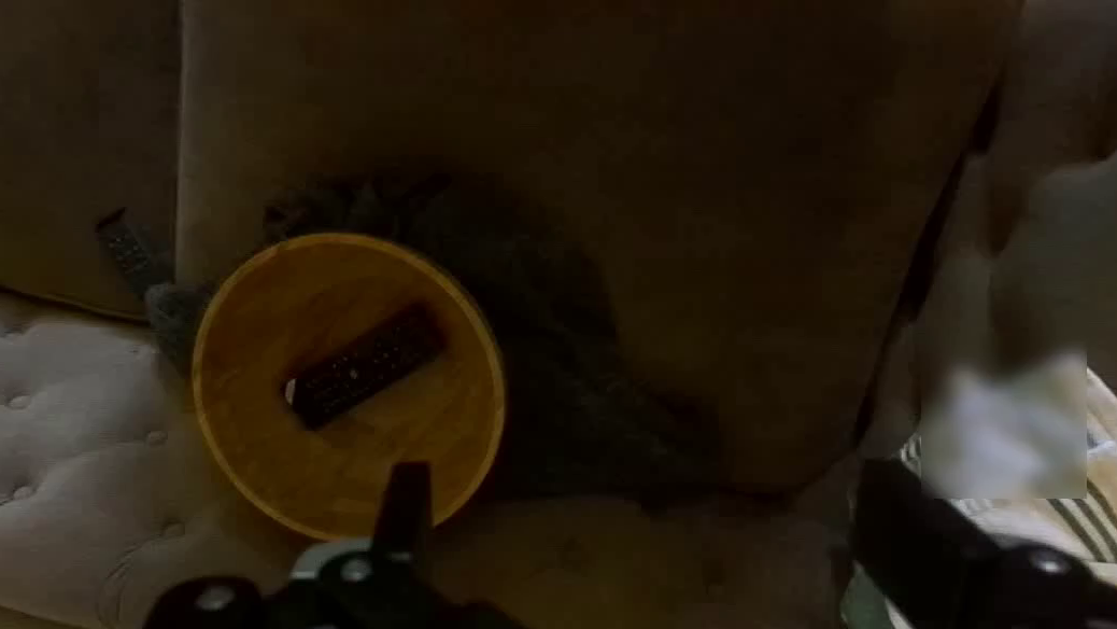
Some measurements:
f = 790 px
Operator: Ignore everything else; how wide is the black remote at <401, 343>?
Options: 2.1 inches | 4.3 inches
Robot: 2.1 inches
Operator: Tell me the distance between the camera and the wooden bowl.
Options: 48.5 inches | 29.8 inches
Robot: 29.8 inches
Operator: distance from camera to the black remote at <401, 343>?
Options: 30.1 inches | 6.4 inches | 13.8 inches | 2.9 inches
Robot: 30.1 inches
